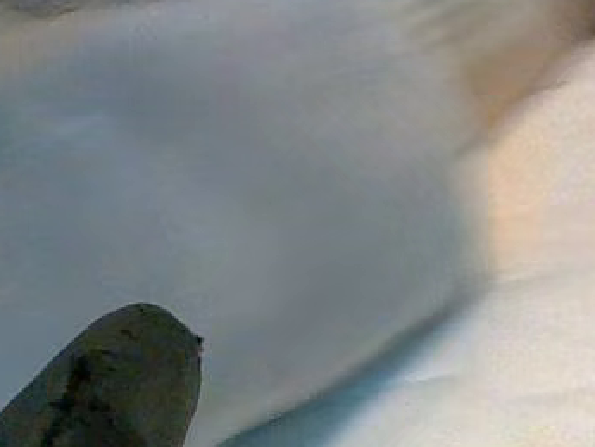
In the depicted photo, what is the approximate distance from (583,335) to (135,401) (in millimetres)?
358

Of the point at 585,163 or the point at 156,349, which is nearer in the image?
the point at 156,349

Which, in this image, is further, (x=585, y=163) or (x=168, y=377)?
(x=585, y=163)

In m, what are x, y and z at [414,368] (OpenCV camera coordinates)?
(0.066, 0.082, 0.387)

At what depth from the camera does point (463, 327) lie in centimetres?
41.2

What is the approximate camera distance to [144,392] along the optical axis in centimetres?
8.3

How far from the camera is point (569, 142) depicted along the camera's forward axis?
0.626 metres

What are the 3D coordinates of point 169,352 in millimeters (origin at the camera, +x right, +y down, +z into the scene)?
(-17, 17, 96)

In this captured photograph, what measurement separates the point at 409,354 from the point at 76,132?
22.0cm

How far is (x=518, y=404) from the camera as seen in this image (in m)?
0.348

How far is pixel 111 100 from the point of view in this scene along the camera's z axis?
28.2 cm

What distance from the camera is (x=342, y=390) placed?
1.255 feet

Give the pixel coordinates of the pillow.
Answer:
(169, 168)

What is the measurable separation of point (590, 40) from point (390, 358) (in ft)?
2.152

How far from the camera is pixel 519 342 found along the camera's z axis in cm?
39.0

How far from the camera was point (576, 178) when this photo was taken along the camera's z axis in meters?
0.555

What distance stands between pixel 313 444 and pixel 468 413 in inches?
3.21
